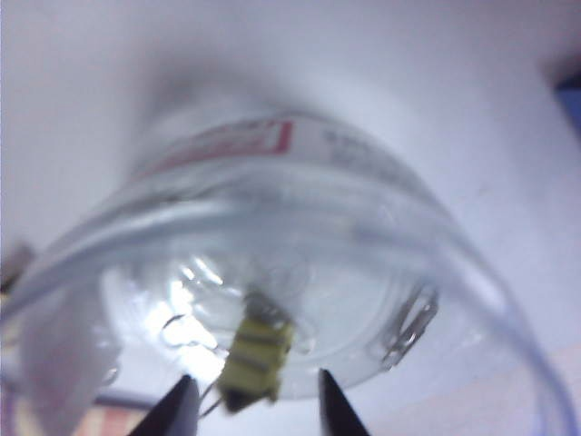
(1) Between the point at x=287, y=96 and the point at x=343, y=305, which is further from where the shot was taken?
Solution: point at x=343, y=305
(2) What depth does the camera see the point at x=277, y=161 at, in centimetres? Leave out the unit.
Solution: 10.8
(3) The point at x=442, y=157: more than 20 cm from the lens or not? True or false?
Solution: false
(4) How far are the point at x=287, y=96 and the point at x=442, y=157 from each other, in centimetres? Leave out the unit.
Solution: 4.4
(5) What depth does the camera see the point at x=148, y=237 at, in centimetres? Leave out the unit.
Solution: 11.6
